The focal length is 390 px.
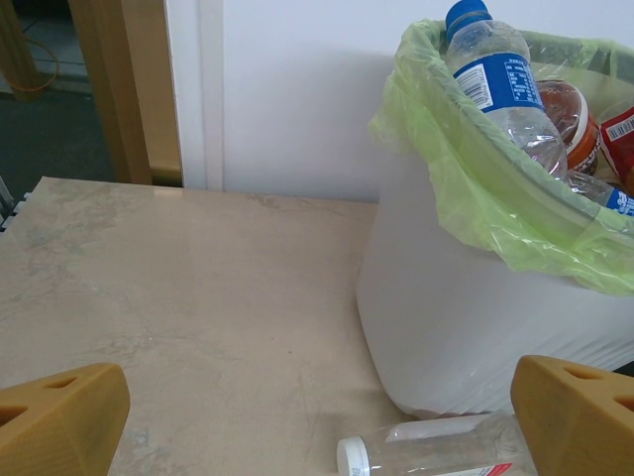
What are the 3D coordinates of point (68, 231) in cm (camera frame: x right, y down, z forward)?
(-31.2, -0.5, 48.9)

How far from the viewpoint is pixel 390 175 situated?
348mm

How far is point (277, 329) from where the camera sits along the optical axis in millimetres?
438

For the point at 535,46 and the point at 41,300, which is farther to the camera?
the point at 41,300

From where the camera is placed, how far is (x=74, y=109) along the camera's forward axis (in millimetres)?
1965

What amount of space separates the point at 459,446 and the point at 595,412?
308 millimetres

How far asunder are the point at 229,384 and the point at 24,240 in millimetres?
316

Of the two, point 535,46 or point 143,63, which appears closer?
point 535,46

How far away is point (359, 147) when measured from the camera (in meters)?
0.573

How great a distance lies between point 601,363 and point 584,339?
77 mm

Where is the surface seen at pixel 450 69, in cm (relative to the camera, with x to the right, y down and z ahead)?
(9.3, -11.3, 26.1)

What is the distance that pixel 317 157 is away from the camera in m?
0.584

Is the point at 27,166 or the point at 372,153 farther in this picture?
the point at 27,166

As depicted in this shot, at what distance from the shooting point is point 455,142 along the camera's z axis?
0.704ft

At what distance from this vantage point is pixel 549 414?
0.259 ft

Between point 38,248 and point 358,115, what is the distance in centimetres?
44.3

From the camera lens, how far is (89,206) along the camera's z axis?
20.58 inches

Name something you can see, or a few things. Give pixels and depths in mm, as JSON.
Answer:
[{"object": "white-capped bottle", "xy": [426, 454], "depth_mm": 317}, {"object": "bin", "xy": [466, 317], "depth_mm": 252}]
